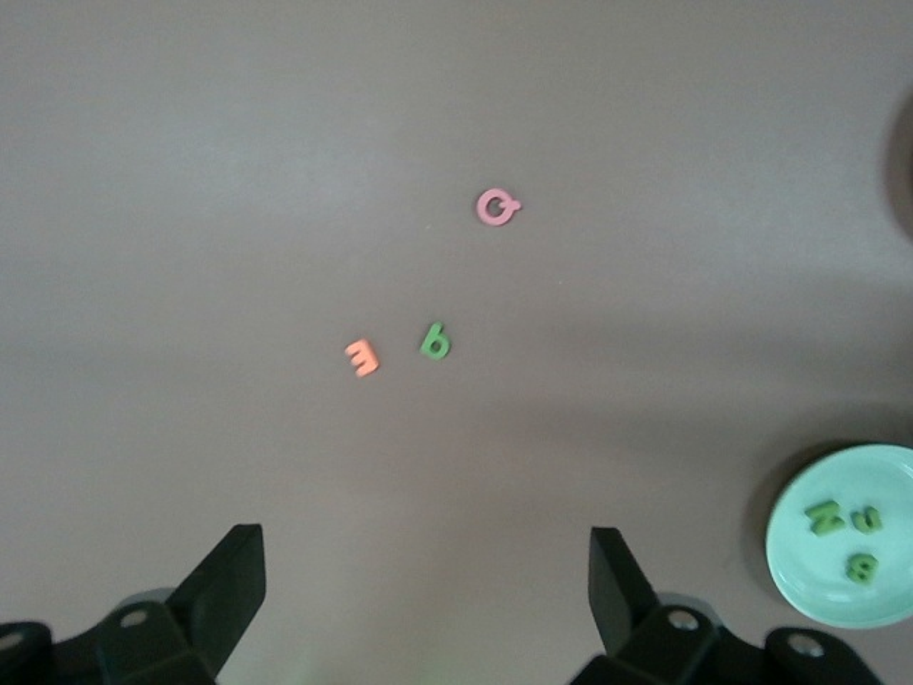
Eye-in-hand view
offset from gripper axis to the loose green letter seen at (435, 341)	0.015 meters to the left, 0.036 meters up
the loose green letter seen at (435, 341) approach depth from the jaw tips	0.377 meters
